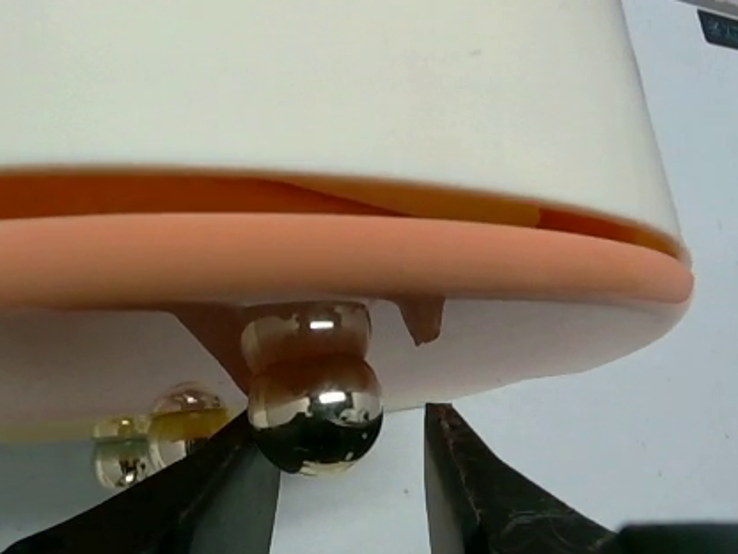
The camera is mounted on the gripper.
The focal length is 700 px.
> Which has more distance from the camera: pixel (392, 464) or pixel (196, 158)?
Pixel (392, 464) is the farther one.
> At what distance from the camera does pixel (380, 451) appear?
The depth is 0.355 m.
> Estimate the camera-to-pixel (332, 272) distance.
I'd estimate 0.074 m.
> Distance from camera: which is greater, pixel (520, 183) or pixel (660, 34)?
It would be pixel (660, 34).
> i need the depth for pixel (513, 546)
About 0.071 m.
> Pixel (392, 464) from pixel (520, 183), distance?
Estimated: 0.291 m.
